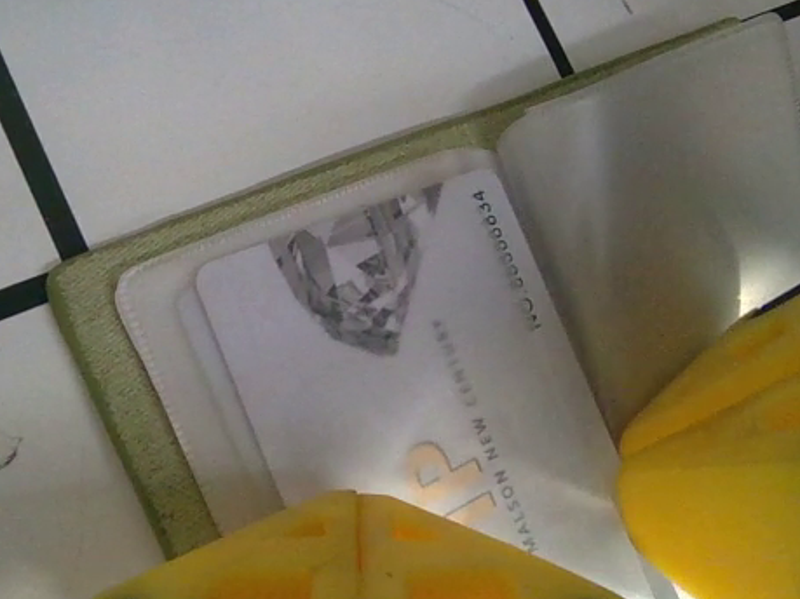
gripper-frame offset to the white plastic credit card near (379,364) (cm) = 0.4 to the right, 1.7 up, 1.6 forward
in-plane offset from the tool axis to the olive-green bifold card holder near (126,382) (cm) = 3.1 to the left, 1.8 up
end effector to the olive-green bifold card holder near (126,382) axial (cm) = 0.9
